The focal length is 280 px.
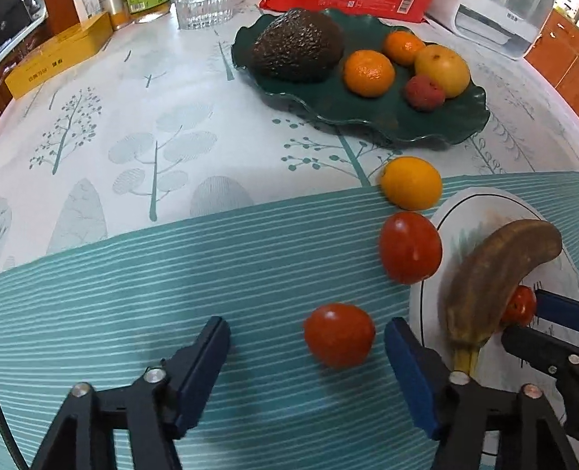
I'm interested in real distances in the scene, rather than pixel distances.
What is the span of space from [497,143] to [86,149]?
1.195 feet

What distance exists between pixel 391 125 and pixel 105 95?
260 mm

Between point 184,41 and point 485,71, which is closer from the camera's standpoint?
point 184,41

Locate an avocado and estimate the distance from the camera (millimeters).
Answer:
(298, 46), 163 millimeters

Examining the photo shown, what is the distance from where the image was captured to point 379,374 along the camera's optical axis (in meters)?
0.116

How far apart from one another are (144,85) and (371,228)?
0.772 feet

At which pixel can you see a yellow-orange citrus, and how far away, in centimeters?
(412, 183), 13.7 centimeters

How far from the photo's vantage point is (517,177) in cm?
18.5

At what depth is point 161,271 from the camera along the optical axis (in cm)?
13.2

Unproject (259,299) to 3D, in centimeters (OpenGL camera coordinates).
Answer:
(-1.4, -3.1, -12.9)

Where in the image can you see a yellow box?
(58, 54)

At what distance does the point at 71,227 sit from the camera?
14.0 cm

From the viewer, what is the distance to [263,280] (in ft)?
0.439

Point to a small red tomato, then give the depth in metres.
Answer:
(338,335), 0.102 metres

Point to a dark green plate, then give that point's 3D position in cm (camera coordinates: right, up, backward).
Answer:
(350, 112), at (4.1, 8.6, -17.6)

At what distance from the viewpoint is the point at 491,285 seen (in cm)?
10.7

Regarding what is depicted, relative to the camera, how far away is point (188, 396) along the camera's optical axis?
67 millimetres

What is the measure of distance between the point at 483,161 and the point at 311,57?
162 mm

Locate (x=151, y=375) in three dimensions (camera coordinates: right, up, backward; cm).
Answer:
(-4.3, -4.2, -6.9)

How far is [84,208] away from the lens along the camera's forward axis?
0.480 ft

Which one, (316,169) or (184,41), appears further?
(184,41)

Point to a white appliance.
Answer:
(503, 1)

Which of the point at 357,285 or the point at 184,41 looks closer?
the point at 357,285
